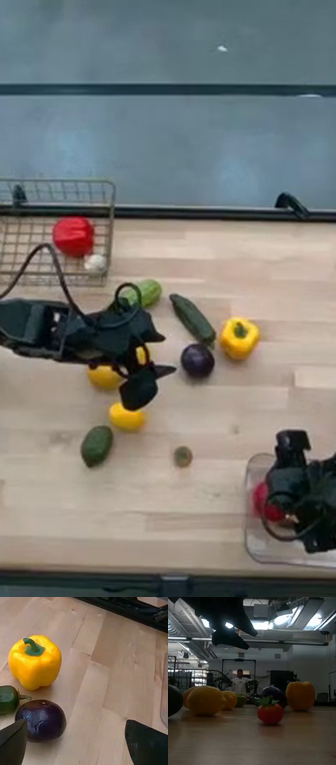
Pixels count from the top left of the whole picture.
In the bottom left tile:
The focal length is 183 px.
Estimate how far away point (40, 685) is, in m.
0.28
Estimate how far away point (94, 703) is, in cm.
31.9
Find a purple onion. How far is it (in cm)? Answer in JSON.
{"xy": [41, 720], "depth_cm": 22.6}
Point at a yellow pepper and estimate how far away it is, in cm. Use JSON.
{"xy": [35, 661], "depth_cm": 25.0}
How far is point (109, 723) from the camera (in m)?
0.30
